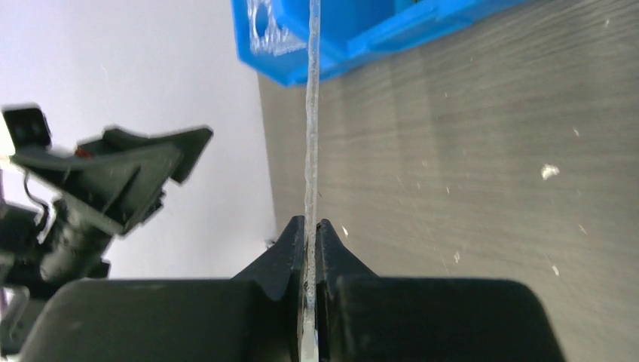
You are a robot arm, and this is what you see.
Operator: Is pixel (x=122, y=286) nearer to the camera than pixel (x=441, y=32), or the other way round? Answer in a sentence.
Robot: It looks like pixel (x=122, y=286) is nearer.
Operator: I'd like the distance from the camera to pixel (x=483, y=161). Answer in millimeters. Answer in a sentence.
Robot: Pixel (x=483, y=161) sits about 234 mm away.
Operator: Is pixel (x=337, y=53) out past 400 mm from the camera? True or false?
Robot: False
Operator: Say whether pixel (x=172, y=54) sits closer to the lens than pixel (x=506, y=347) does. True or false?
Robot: False
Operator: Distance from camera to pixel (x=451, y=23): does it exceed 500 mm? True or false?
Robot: False
